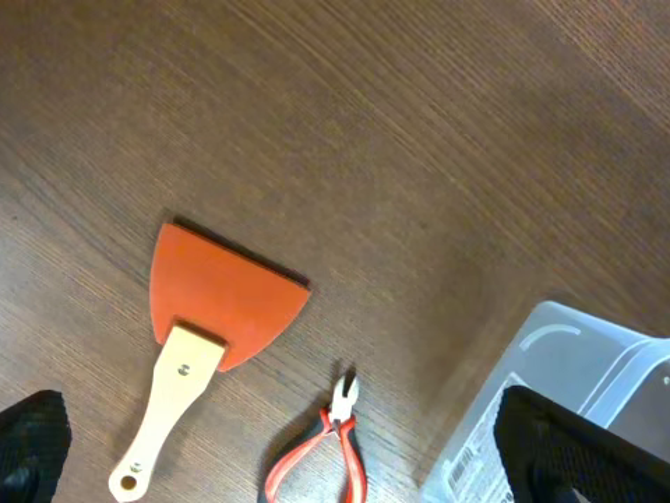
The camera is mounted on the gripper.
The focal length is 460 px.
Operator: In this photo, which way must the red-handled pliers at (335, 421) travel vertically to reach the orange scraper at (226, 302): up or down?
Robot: up
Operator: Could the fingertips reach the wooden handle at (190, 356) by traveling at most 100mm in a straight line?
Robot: No.
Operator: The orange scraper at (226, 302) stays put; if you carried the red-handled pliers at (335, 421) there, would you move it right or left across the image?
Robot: left
